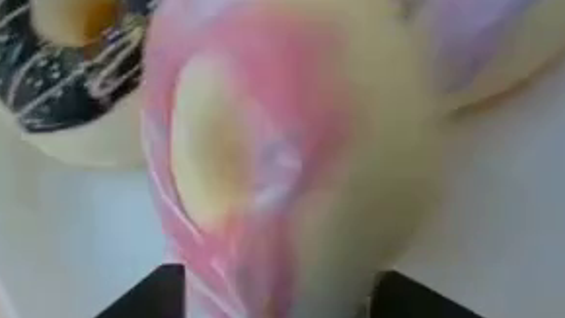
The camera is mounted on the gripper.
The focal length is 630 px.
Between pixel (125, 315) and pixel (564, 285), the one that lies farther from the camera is pixel (564, 285).
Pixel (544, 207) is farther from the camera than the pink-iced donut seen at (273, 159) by 1.8 in.
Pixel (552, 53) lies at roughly 5.9 in from the camera.
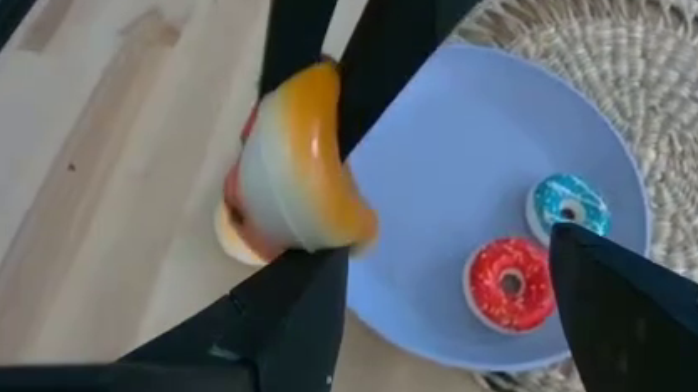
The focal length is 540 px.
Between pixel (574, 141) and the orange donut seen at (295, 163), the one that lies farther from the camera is pixel (574, 141).
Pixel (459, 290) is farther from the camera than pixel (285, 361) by 8.6 in.
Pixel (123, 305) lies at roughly 11.3 in from the camera.
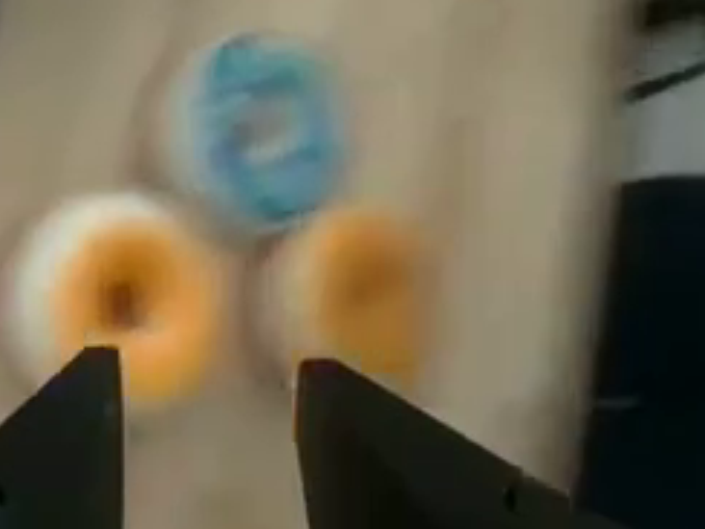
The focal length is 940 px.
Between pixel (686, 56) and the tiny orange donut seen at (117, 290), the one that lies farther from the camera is pixel (686, 56).
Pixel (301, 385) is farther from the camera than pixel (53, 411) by 0.8 in.
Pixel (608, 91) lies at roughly 14.0 in from the camera.
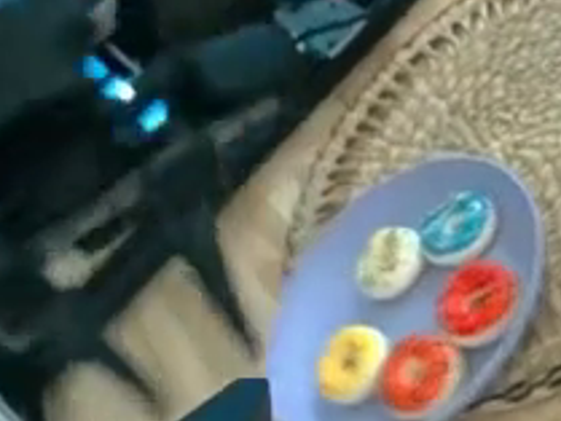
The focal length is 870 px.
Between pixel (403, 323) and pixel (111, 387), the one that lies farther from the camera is pixel (111, 387).
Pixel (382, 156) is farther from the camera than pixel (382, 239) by 3.8 in.
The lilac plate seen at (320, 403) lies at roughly 20.5 in from the camera.
